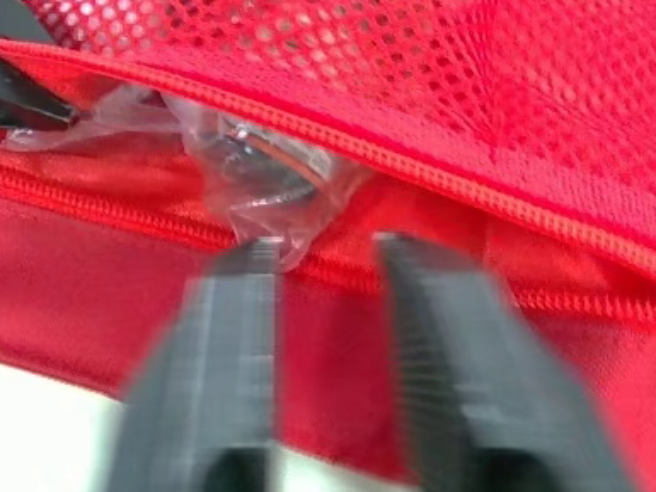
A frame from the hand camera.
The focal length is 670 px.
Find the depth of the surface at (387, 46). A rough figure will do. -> 121mm
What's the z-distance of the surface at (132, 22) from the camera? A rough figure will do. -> 121mm
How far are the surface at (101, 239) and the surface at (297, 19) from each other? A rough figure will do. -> 58mm
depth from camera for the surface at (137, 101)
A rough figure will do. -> 121mm
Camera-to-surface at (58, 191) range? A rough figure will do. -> 132mm
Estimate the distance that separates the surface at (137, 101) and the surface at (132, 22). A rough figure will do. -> 15mm
